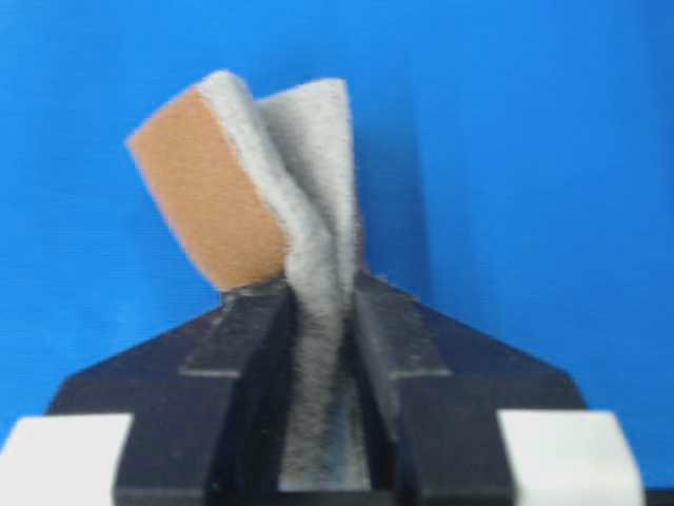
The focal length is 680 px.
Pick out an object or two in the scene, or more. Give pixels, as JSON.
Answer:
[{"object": "sponge", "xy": [252, 179]}]

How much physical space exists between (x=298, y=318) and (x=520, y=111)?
0.326 feet

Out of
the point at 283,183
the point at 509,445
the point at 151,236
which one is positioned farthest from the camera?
the point at 151,236

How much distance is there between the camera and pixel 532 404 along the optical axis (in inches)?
3.14

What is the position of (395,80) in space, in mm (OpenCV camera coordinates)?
(18, -56, 197)

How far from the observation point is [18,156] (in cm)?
18.6

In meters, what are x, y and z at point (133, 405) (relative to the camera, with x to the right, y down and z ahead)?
(-0.023, 0.015, 0.079)

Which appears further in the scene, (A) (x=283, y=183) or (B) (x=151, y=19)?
(B) (x=151, y=19)

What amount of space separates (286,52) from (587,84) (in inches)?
3.52

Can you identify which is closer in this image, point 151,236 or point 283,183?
point 283,183

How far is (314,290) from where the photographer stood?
0.486 feet

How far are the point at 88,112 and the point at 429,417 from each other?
0.492ft

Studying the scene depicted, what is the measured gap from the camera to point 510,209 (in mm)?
196

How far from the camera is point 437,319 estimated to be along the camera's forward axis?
0.363 feet

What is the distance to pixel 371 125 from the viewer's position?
0.639 feet

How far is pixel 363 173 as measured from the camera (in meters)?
0.19

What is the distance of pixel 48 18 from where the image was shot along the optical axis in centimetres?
19.0

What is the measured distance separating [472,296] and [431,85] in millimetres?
62
